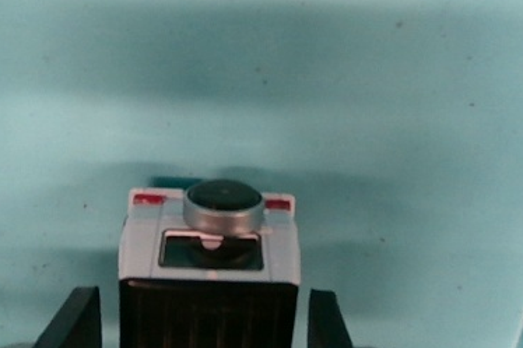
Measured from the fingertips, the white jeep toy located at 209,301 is 3.9 cm away.
